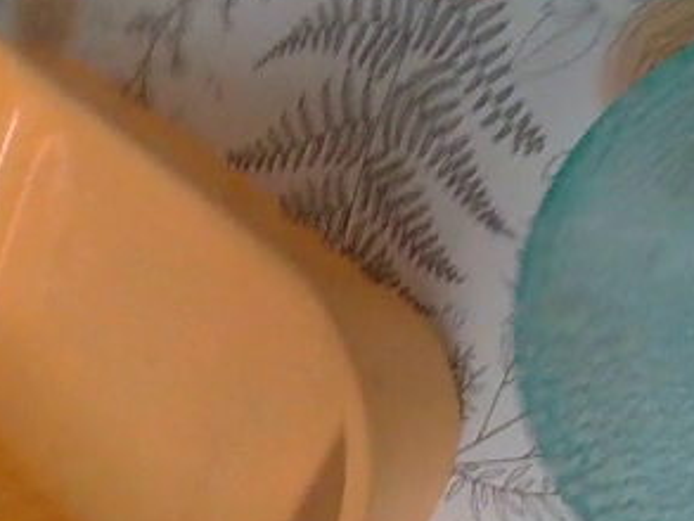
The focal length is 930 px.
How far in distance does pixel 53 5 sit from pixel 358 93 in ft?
0.473

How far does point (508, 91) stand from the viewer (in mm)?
241

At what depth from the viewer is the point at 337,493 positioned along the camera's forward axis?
261 millimetres

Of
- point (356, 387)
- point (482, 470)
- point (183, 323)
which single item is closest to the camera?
point (356, 387)

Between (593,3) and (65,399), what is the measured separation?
0.726 ft

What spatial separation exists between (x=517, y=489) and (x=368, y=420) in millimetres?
70

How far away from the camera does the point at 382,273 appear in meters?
0.261

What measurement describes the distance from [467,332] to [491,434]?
0.027 meters

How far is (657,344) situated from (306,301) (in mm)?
70

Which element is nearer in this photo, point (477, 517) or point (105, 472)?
point (477, 517)

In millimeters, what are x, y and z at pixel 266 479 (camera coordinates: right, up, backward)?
(-25, -67, -277)

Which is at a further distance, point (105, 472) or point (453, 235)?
point (105, 472)

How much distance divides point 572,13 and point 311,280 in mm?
95

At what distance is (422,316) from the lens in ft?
0.800

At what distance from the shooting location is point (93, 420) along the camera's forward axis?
323 mm

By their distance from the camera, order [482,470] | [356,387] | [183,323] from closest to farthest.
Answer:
[356,387] → [482,470] → [183,323]

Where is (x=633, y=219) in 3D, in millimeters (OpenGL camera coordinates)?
(46, 6, -151)

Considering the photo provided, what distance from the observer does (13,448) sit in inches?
13.50

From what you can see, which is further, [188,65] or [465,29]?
[188,65]

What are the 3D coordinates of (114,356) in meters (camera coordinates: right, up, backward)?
(-0.080, -0.034, -0.318)

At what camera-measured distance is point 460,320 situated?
0.805ft

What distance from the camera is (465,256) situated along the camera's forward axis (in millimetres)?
246

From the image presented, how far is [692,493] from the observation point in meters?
0.140
